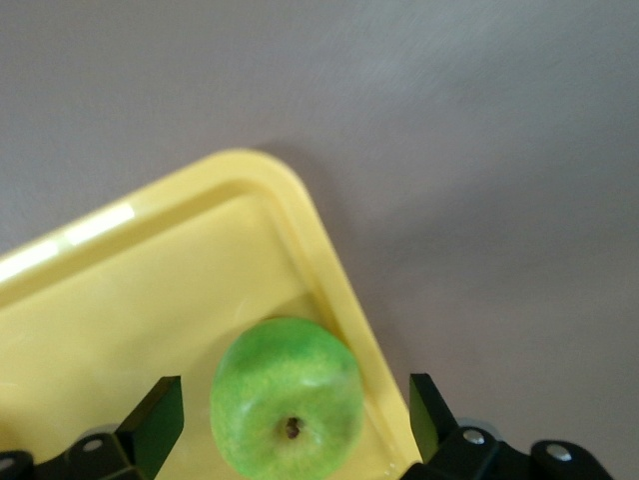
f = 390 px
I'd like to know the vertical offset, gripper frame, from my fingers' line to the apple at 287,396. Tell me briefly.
0.3 inches down in the tool frame.

